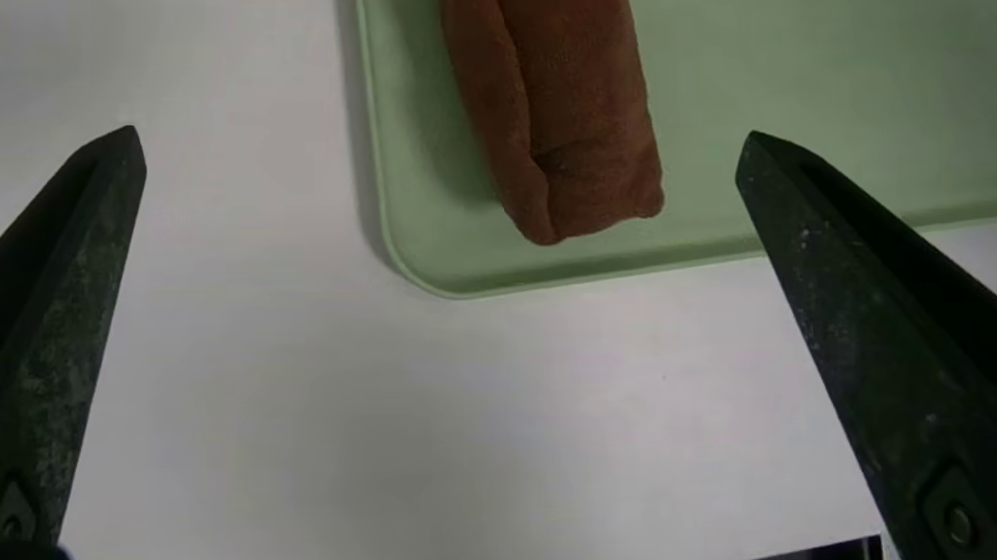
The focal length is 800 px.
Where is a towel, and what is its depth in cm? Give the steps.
Location: (546, 56)
Edge pixels: (452, 73), (635, 34)
Size in the image = sqrt((635 - 452)**2 + (73 - 34)**2) = 187 px
Real size ~ 6.7 cm
Distance from the camera = focal length * real size / size in the image = 800 * 6.7 / 187 = 28.7 cm
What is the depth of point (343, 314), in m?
0.330
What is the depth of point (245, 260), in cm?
32.4
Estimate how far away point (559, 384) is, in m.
0.344
